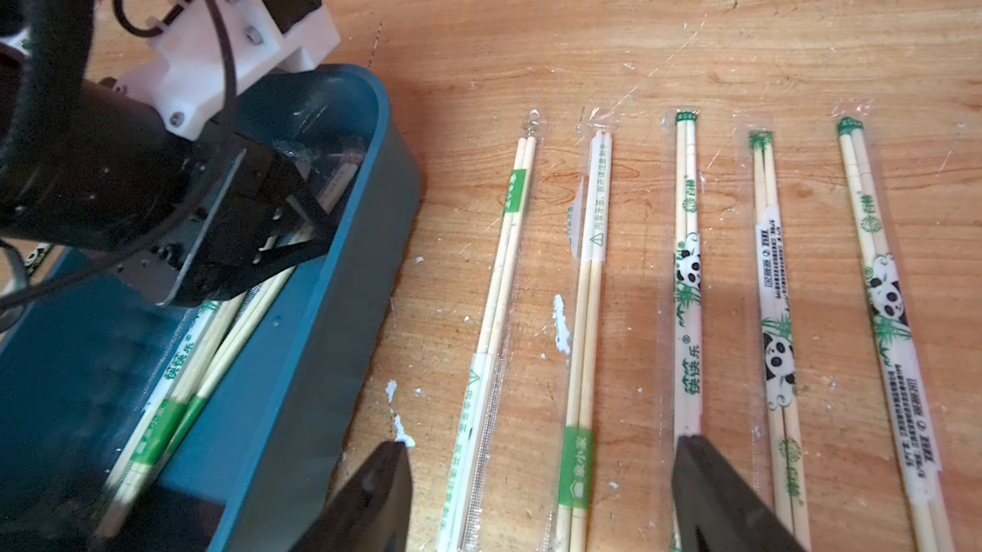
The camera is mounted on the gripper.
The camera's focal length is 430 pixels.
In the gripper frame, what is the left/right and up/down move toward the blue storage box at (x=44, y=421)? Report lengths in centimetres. Left: 24.5 centimetres, then down: 9.2 centimetres
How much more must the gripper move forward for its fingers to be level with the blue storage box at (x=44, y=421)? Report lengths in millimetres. 83 millimetres
